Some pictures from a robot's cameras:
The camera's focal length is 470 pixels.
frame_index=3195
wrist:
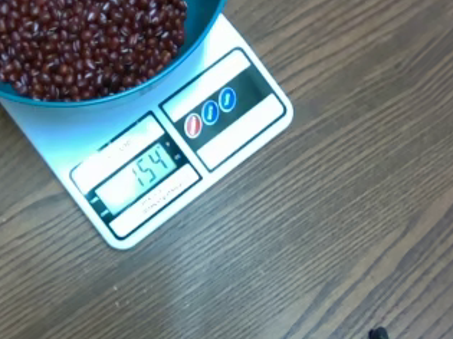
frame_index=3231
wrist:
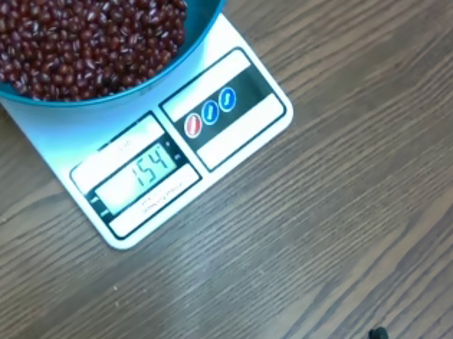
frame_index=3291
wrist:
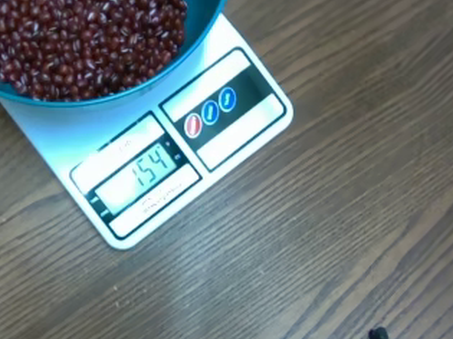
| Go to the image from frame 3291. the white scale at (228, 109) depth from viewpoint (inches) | 12 |
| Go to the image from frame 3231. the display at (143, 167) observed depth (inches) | 12 |
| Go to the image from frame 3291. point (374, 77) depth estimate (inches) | 14 |
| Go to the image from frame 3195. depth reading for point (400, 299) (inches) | 13 |
